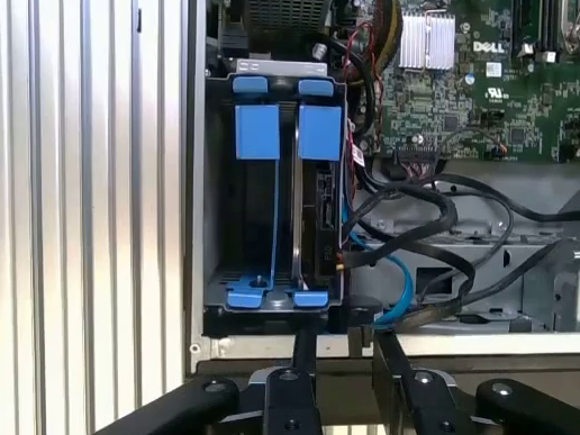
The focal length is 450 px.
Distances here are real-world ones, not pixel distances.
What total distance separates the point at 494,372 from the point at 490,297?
0.08 metres

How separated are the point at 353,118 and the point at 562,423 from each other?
24.6 centimetres

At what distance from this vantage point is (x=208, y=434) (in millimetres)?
103

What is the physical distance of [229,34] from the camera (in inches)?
8.95

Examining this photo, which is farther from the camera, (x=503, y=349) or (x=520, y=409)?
(x=503, y=349)

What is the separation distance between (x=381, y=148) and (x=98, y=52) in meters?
0.24

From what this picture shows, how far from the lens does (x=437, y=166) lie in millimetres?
365

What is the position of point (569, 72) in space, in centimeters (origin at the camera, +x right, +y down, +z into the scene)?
(23.3, -12.1, 35.7)

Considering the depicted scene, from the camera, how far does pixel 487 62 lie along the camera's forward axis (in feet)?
1.16

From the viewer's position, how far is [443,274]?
277 millimetres

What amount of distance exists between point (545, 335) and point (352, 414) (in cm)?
10.4

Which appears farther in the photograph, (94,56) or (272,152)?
(94,56)

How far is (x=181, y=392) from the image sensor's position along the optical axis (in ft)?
0.35

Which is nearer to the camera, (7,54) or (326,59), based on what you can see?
(326,59)

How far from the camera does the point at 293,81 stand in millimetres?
218

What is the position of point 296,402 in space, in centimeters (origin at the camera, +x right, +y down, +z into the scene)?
(0.1, 4.2, 10.2)

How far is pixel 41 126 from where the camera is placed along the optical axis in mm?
362
